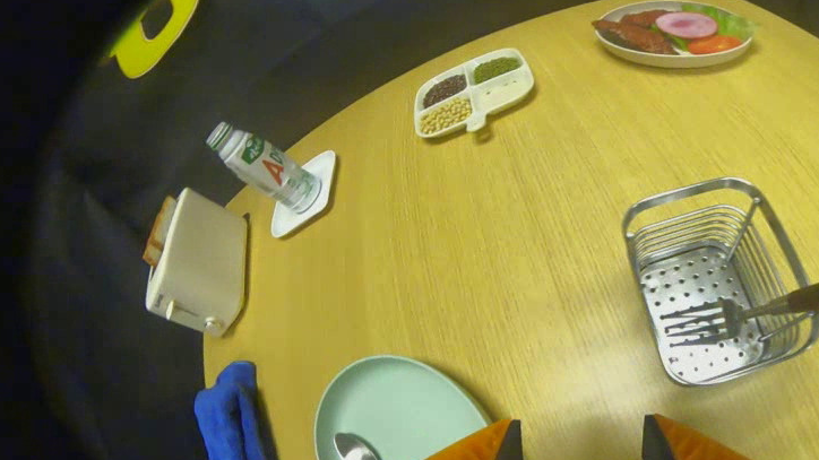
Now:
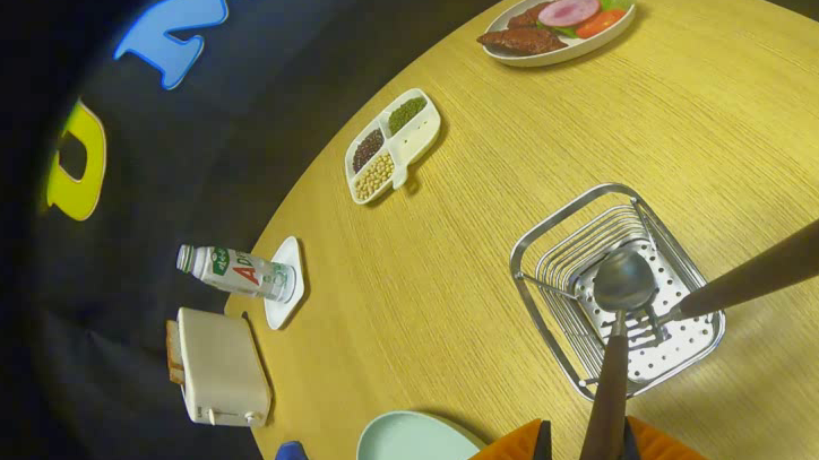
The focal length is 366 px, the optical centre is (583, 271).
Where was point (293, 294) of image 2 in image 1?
[312, 206]
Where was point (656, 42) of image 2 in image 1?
[763, 78]
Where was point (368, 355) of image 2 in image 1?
[374, 290]
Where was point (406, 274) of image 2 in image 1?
[450, 218]
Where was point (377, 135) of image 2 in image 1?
[459, 79]
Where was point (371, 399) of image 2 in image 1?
[362, 336]
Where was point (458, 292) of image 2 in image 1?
[505, 250]
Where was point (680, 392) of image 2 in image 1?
[710, 401]
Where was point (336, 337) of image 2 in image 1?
[343, 264]
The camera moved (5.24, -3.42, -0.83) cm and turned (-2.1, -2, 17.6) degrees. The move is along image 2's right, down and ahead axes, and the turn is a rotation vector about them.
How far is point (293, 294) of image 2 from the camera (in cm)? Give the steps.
In image 1: (312, 206)
Lens distortion: too large to triangulate
Estimated depth ~ 41.0 cm
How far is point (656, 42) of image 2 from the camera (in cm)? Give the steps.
In image 1: (763, 78)
Lens distortion: too large to triangulate
Estimated depth ~ 33.4 cm
